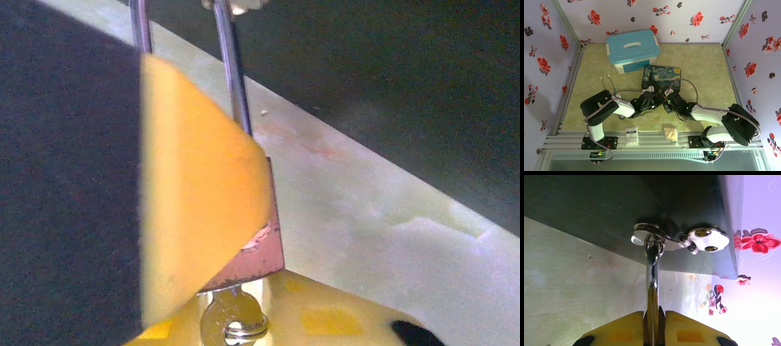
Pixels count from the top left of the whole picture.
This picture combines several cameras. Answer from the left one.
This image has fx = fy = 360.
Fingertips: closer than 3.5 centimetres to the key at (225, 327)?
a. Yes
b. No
a

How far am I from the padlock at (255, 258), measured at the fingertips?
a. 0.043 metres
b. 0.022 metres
b

